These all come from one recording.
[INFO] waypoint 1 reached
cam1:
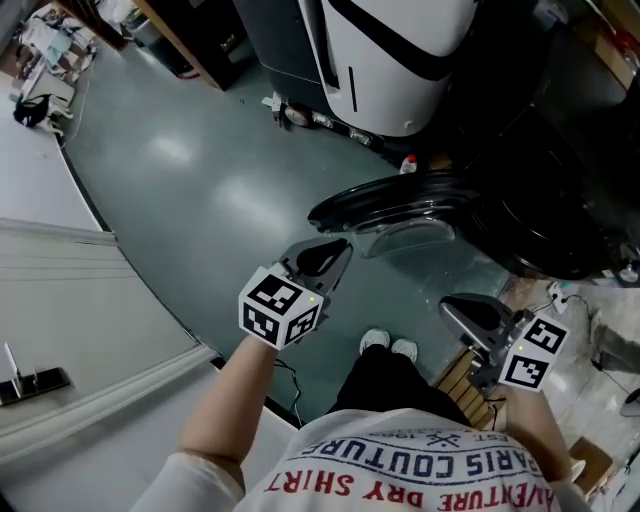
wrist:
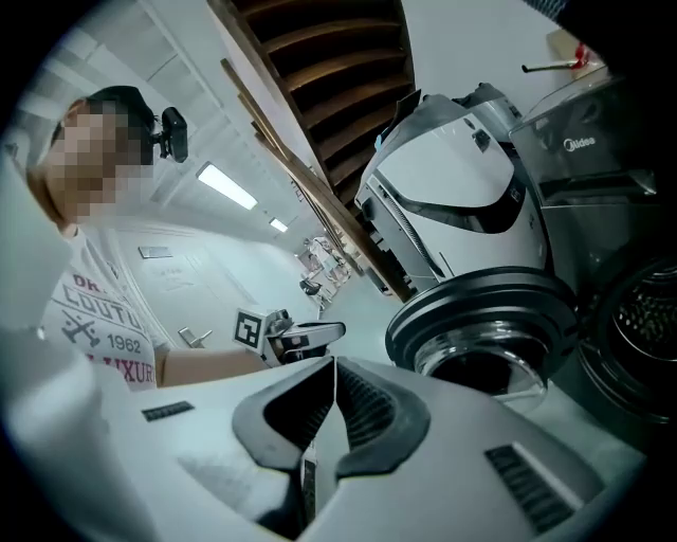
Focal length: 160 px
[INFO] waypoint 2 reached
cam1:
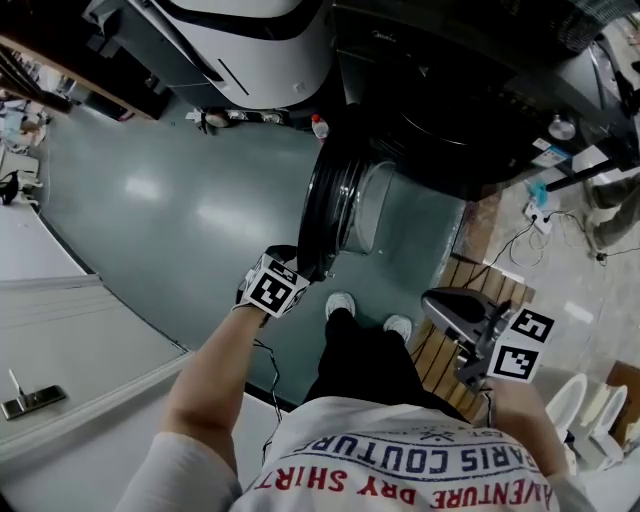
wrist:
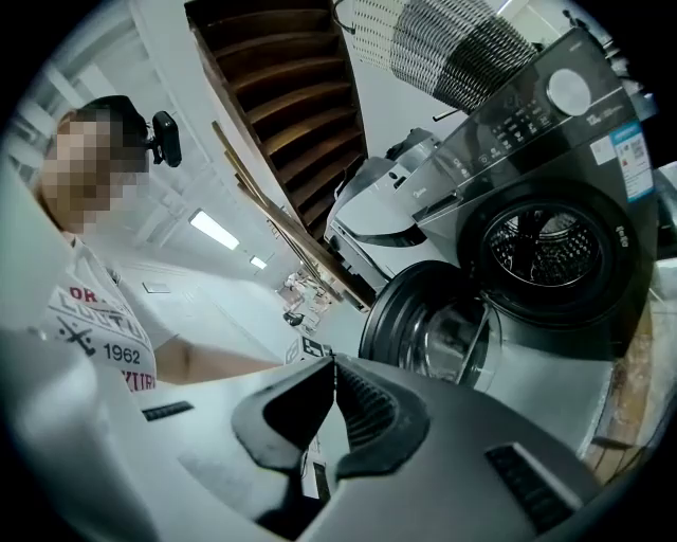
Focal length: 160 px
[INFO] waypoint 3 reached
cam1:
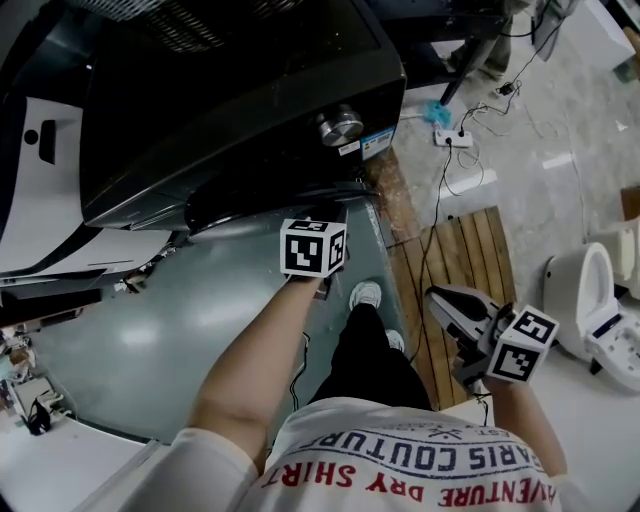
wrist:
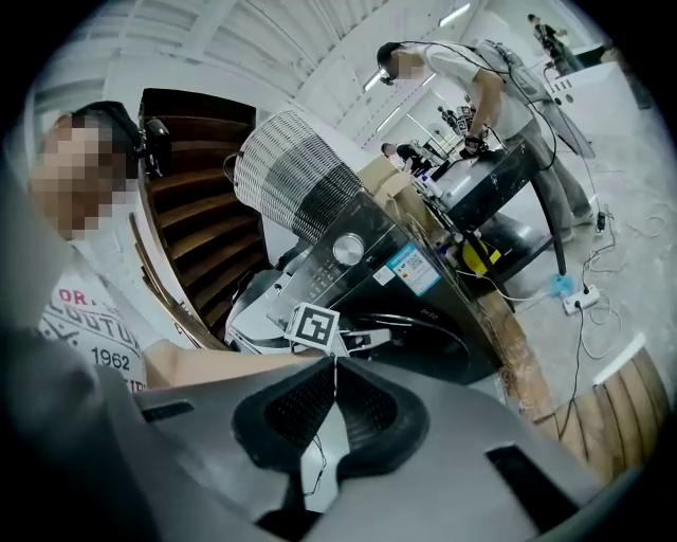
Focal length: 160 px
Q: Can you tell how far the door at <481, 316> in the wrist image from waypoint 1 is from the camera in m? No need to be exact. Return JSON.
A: {"estimate_m": 0.2}
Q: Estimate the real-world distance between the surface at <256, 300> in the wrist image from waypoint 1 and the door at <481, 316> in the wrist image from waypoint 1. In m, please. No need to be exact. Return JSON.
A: {"estimate_m": 1.8}
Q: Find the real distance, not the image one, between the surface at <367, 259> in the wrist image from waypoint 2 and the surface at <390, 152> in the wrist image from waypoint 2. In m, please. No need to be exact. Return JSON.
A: {"estimate_m": 0.9}
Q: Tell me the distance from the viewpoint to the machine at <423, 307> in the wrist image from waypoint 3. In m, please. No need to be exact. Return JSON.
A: {"estimate_m": 0.4}
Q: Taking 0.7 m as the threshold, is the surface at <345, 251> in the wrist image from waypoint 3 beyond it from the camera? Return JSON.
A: {"estimate": false}
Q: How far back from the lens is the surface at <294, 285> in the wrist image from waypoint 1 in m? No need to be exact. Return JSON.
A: {"estimate_m": 3.0}
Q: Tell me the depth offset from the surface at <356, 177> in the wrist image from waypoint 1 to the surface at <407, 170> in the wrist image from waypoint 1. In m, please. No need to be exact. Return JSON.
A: {"estimate_m": -1.0}
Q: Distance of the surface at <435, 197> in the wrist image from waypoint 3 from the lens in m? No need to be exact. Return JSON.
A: {"estimate_m": 0.7}
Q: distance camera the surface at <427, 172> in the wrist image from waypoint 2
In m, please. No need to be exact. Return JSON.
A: {"estimate_m": 0.3}
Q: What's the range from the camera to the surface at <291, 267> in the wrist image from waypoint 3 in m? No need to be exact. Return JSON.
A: {"estimate_m": 1.5}
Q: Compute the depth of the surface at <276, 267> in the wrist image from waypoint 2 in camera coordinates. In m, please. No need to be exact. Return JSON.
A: {"estimate_m": 4.0}
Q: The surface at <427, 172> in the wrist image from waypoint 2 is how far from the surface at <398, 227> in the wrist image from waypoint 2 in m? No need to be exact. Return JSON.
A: {"estimate_m": 0.4}
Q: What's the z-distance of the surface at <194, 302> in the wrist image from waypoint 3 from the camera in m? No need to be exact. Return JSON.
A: {"estimate_m": 1.2}
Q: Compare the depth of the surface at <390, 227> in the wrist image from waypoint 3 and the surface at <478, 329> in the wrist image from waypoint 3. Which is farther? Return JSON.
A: {"estimate": "surface at <478, 329> in the wrist image from waypoint 3"}
